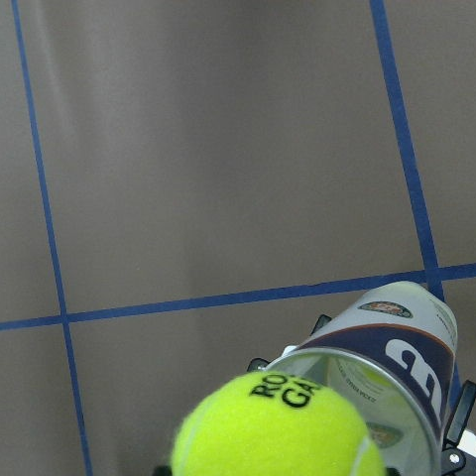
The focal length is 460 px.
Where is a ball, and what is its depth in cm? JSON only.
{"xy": [270, 423], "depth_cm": 12.1}
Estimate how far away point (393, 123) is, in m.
0.36
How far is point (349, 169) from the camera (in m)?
0.37
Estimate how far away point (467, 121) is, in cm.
33.3
